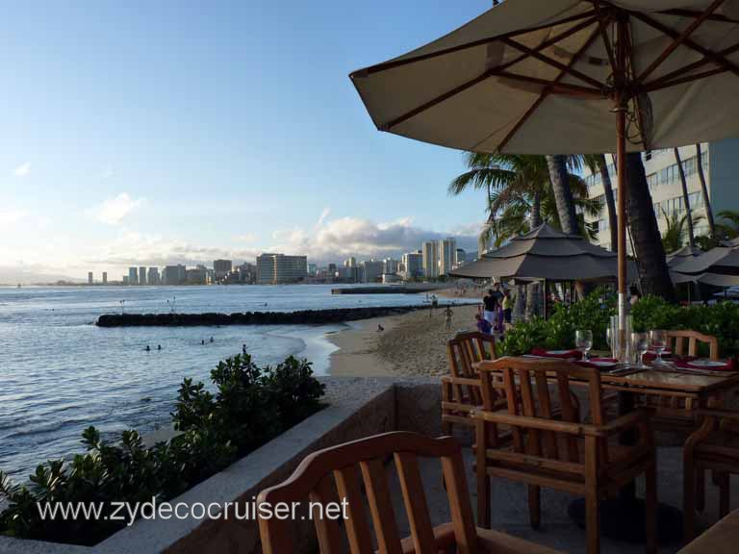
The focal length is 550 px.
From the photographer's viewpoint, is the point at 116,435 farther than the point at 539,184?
No

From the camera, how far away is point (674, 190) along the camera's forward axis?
145 ft

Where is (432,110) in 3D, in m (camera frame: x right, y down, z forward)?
(0.44, -1.17, 3.87)

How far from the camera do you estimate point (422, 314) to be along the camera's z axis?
161 feet

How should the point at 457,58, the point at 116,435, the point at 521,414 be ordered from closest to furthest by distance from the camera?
the point at 521,414, the point at 457,58, the point at 116,435

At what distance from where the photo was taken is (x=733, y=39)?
148 inches

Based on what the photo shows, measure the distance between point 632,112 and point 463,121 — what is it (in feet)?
4.26

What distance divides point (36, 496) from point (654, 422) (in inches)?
139

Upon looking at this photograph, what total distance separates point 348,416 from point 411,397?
1169mm

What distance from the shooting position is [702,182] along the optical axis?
26.3 meters

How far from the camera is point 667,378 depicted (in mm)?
2820

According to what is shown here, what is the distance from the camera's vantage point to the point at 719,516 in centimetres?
326

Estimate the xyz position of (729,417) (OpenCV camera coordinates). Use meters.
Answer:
(1.93, 0.75, 2.96)

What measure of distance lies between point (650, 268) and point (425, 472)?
559cm

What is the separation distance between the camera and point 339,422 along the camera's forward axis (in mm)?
3320

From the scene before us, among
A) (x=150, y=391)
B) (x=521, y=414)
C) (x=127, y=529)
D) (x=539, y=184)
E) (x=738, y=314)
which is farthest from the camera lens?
(x=539, y=184)

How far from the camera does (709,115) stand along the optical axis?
4.35 m

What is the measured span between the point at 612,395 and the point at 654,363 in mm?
958

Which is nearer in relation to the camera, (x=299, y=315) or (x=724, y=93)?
(x=724, y=93)

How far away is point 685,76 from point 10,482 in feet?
15.8

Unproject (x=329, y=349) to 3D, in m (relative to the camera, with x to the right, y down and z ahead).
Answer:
(-1.80, 3.27, 24.92)

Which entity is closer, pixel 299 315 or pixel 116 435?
pixel 116 435

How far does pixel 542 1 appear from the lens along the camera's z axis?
2.68m
